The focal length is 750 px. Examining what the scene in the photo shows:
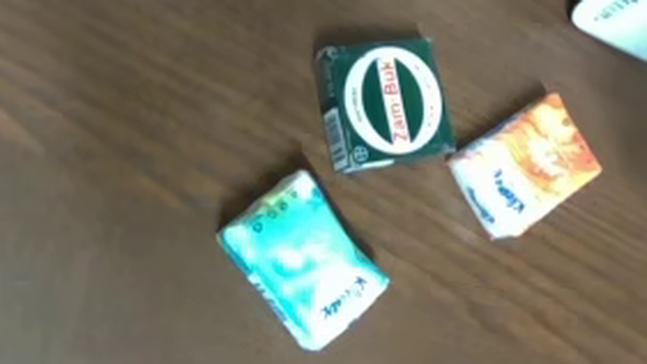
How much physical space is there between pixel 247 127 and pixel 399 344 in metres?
0.14

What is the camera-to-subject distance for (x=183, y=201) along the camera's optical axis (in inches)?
14.79

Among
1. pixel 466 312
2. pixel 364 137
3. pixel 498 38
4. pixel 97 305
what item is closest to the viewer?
pixel 97 305

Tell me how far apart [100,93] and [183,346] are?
5.18 inches

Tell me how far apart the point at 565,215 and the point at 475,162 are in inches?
3.27

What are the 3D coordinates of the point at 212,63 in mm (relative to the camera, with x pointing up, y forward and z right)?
(61, 395, -58)

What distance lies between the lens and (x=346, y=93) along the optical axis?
15.45 inches

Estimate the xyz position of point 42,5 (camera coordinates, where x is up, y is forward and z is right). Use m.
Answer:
(0.085, 0.367, -0.137)

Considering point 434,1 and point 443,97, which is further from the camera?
point 434,1

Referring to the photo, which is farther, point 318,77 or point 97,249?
point 318,77

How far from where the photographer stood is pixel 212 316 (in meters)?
0.37

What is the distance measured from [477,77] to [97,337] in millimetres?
263

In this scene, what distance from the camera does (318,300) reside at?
0.36 metres

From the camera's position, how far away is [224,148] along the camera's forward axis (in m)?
0.39

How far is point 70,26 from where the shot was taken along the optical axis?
0.37 meters

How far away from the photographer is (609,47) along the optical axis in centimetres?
49.7

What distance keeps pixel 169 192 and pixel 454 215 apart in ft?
0.54

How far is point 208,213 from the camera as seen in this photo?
379mm

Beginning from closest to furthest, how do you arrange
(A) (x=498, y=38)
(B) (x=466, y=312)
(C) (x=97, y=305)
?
(C) (x=97, y=305) → (B) (x=466, y=312) → (A) (x=498, y=38)

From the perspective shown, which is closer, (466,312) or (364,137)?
(364,137)

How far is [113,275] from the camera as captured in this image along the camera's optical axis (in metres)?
0.36

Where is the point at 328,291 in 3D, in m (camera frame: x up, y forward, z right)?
(-0.054, 0.362, 0.002)

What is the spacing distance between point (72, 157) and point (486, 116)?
0.24 m
